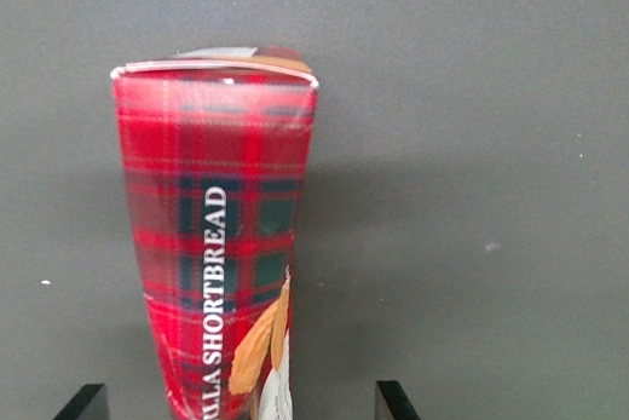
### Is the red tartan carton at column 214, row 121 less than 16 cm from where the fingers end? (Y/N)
Y

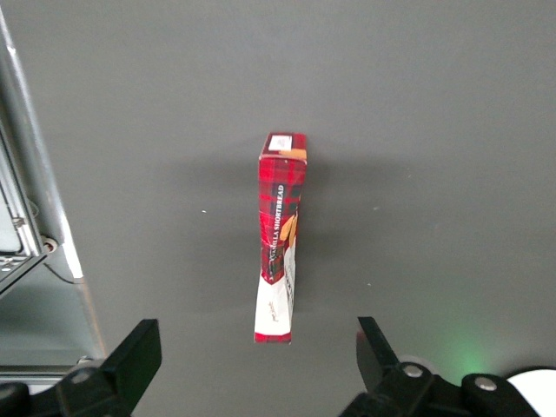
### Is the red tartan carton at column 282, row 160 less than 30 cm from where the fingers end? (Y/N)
Y

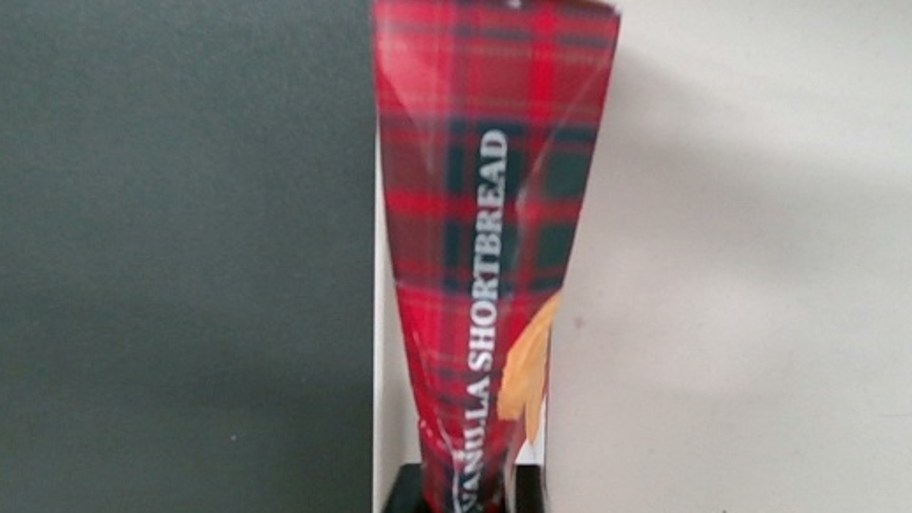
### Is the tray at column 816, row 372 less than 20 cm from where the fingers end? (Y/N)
Y

